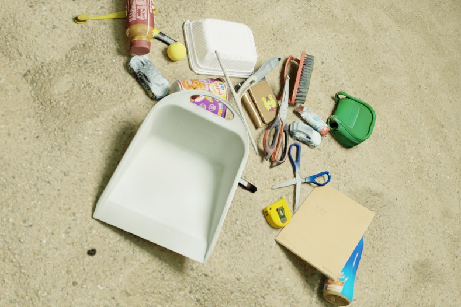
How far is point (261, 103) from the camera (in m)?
1.231
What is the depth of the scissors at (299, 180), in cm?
123.6
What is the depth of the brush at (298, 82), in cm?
132.9
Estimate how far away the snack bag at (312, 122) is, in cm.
132.0
